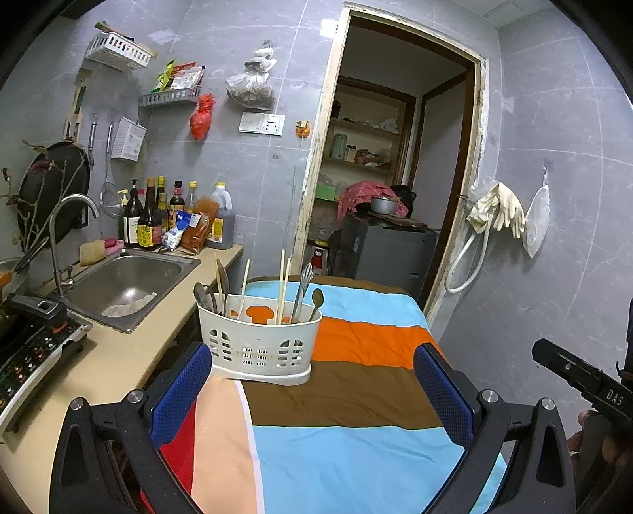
farther from viewpoint the white plastic utensil caddy at pixel (259,344) vs pixel (177,297) = Pixel (177,297).
farther from viewpoint the striped cloth-covered table at pixel (356,395) vs the steel sink at pixel (127,281) = The steel sink.
farther from viewpoint the doorway at pixel (396,178) vs pixel (246,249) = The doorway at pixel (396,178).
farther from viewpoint pixel (406,111) vs pixel (270,97) = Pixel (406,111).
farther from viewpoint pixel (311,406) vs pixel (331,218) = Pixel (331,218).
distance between the white plastic utensil caddy at pixel (259,344) and the doorway at pixel (396,178) = 2151 mm.
pixel (417,411) distance from lens = 345 mm.
the steel sink at pixel (127,281) ↔ pixel (406,111) distance = 2442 mm.
